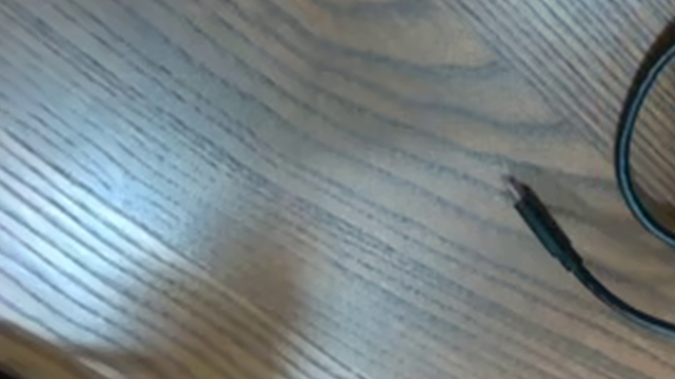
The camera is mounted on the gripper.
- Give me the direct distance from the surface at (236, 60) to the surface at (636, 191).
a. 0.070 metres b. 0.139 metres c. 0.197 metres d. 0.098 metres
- b. 0.139 metres
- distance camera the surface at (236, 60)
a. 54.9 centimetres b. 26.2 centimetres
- b. 26.2 centimetres
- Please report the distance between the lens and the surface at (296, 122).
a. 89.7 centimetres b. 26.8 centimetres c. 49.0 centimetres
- b. 26.8 centimetres
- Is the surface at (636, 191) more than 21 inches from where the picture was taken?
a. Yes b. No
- b. No
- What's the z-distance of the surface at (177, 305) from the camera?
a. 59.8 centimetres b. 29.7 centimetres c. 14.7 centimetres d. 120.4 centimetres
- b. 29.7 centimetres
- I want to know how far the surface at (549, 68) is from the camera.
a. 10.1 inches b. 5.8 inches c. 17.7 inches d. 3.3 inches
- a. 10.1 inches
